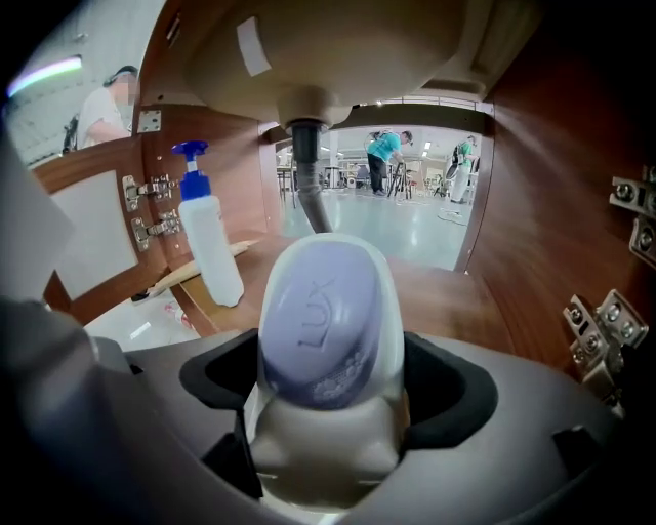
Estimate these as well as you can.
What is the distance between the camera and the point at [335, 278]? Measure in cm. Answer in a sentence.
Seen from the camera, the point at [335, 278] lies at a depth of 6.2 centimeters.

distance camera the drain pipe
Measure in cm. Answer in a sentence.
The scene depth at the drain pipe is 20.3 centimeters.

